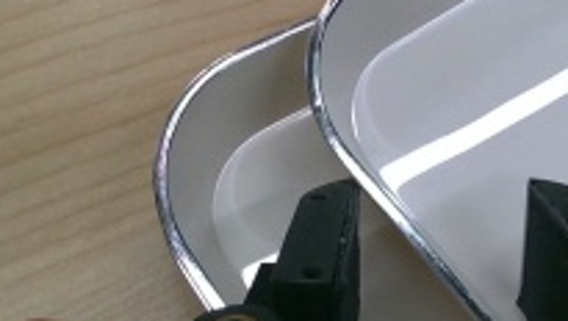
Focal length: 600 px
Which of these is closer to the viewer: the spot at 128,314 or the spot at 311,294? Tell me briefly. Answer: The spot at 311,294, by the look of it.
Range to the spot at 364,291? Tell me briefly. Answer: That's 106 millimeters.
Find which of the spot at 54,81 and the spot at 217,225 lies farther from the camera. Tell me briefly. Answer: The spot at 54,81, I'd say.
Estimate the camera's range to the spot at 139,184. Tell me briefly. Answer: About 133 millimeters from the camera.
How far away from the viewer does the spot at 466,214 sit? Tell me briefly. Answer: I'd estimate 116 millimeters.
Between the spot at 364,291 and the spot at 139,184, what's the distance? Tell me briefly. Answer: Straight line: 54 millimeters.
